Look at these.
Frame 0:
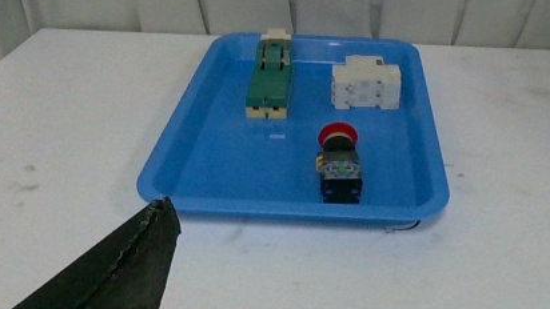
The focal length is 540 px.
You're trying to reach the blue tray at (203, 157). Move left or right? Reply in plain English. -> From what I can see, left.
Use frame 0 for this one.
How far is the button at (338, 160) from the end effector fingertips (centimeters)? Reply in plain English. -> 37 cm from the fingertips.
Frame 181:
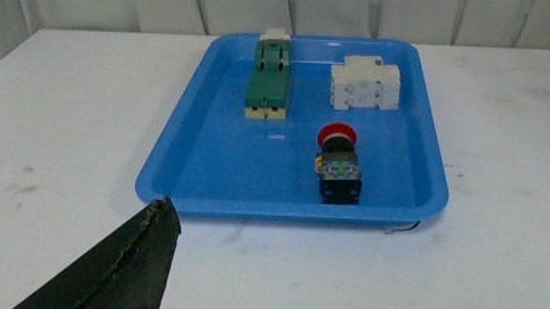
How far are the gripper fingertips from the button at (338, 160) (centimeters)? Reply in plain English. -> Something like 37 cm.
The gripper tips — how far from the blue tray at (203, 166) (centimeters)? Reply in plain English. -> 43 cm.
